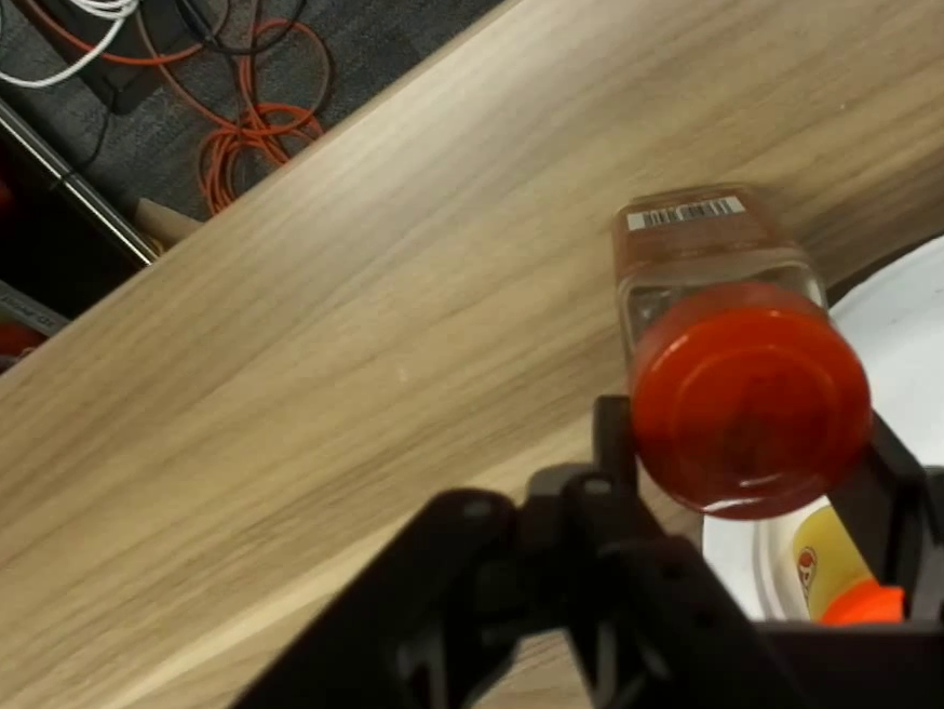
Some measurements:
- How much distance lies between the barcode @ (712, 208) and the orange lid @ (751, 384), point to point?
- 8.0 centimetres.
